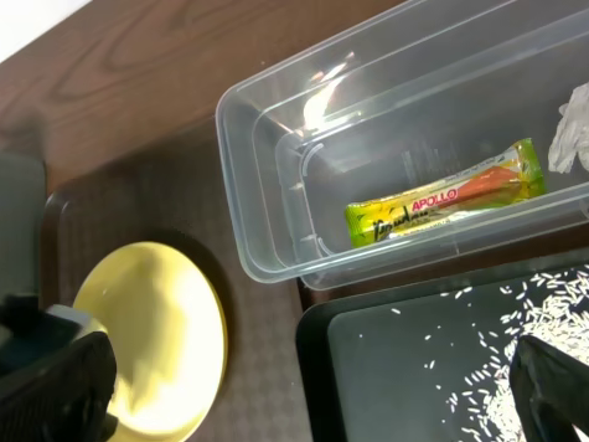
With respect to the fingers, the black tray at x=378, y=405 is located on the right.
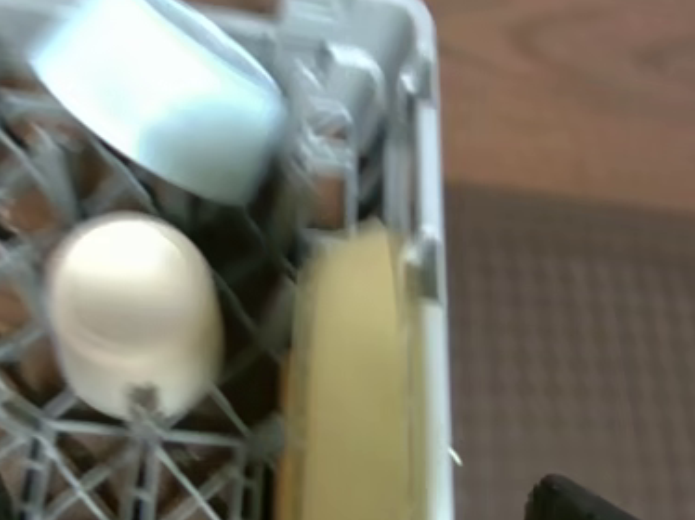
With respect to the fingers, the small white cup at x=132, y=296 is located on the left.
